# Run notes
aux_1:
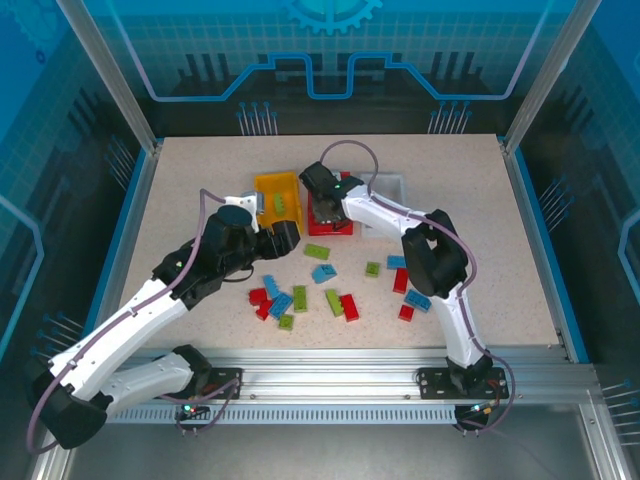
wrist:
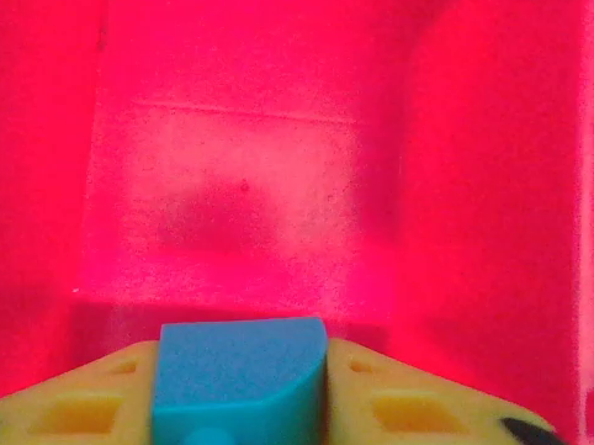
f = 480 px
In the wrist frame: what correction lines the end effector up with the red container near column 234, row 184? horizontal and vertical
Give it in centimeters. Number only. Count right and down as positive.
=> -0.2, -0.7
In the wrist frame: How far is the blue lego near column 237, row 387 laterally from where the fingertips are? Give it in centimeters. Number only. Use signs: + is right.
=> -0.1
